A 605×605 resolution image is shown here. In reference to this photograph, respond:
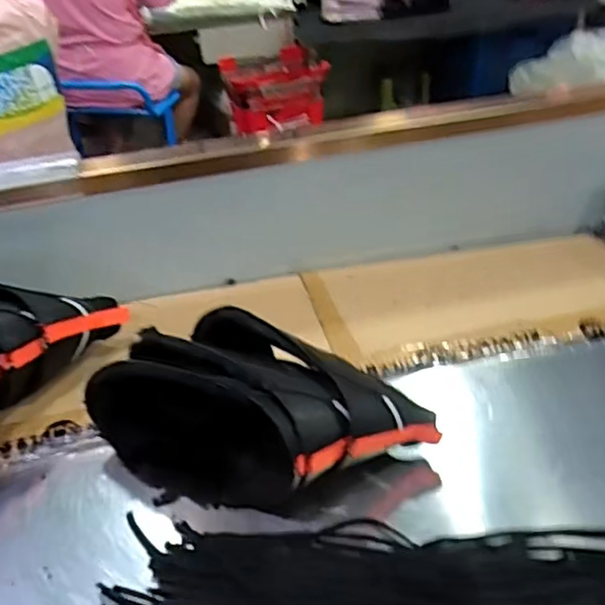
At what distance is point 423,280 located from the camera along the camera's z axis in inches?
31.03

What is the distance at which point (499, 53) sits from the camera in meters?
2.245

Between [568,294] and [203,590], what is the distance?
52.3 centimetres

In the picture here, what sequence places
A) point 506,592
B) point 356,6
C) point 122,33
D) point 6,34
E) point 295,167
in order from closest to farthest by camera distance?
point 506,592, point 295,167, point 6,34, point 122,33, point 356,6

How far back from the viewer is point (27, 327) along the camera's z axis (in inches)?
24.00

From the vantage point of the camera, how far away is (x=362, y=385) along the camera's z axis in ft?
1.714

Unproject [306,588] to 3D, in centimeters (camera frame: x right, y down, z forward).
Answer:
(0.3, 21.1, 45.7)

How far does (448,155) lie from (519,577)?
54.5 cm

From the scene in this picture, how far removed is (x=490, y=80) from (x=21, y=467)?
2.182 m

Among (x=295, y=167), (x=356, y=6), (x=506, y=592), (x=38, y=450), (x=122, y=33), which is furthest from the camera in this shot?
(x=356, y=6)

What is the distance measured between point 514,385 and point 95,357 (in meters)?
0.448

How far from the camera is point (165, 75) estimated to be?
81.06 inches

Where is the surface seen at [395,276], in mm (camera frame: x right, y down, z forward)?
(120, -33, 798)

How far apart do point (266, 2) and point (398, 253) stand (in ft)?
5.377

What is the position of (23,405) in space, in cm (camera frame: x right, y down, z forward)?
(-27.9, 10.3, 61.9)

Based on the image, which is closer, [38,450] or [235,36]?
[38,450]

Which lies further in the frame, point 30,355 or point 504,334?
point 504,334

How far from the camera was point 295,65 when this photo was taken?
2.150 m

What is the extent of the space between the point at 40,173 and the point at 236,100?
1404mm

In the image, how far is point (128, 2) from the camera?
186.6cm

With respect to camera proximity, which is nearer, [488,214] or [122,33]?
[488,214]

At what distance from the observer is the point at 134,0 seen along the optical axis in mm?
1878

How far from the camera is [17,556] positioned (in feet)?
1.652
